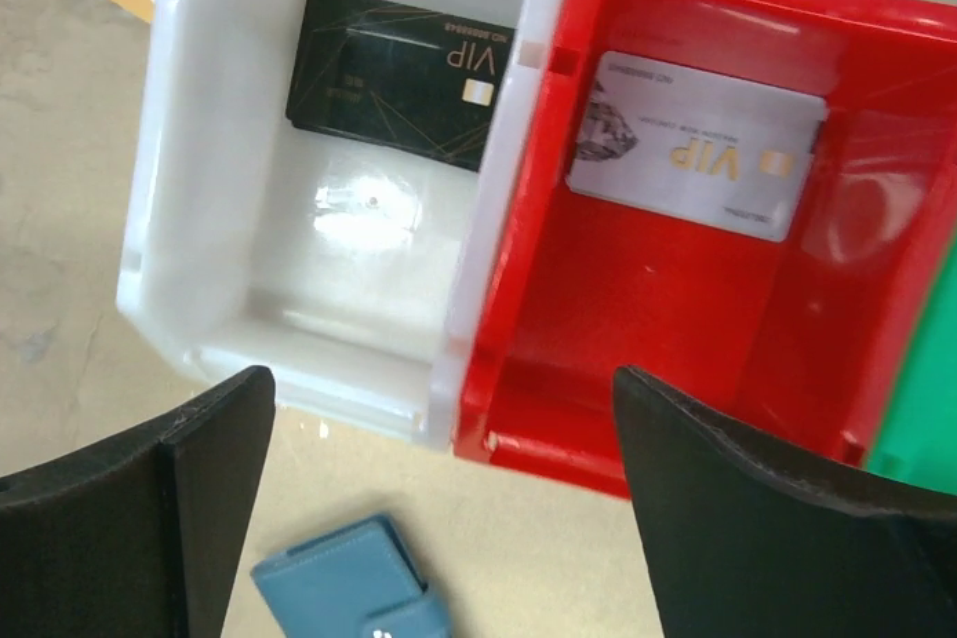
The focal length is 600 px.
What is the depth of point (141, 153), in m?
0.191
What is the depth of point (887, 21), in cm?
16.4
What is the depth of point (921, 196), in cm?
17.0
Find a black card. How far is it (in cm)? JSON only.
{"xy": [399, 65], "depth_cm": 24.1}
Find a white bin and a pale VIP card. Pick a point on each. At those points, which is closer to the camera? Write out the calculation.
White bin: at (297, 230), depth ~ 26.8 cm
Pale VIP card: at (694, 142), depth ~ 23.9 cm
Depths: 23.9 < 26.8
Closer: pale VIP card
